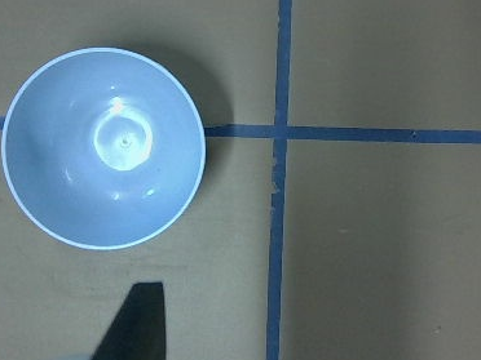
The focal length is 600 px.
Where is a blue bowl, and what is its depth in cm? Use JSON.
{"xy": [104, 146], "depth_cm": 45.0}
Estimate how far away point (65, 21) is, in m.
0.454
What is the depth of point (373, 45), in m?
0.454
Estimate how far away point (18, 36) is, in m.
0.455
